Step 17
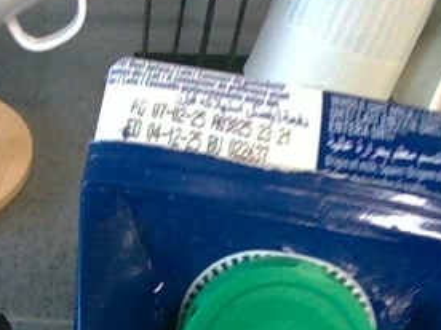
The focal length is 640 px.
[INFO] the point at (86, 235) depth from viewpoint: 9.2 cm
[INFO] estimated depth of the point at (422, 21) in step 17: 31.8 cm
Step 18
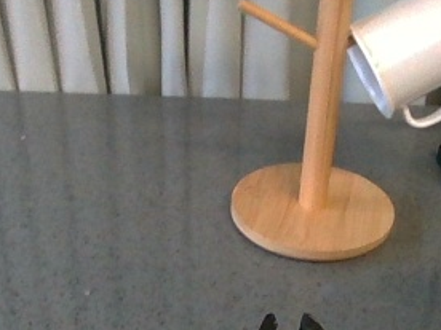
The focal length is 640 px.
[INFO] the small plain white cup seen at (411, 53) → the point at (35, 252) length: 29.4 cm
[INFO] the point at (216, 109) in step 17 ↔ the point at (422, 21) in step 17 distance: 24.5 cm
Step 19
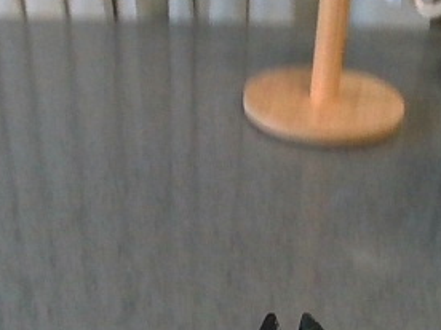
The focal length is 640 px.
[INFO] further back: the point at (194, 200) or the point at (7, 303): The point at (194, 200)
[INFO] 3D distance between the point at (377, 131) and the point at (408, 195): 7.3 cm
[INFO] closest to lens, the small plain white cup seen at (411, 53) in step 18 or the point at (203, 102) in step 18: The small plain white cup seen at (411, 53) in step 18
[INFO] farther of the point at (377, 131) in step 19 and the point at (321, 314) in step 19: The point at (377, 131) in step 19
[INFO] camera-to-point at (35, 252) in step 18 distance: 45.6 cm
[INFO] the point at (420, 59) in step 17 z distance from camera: 33.8 cm
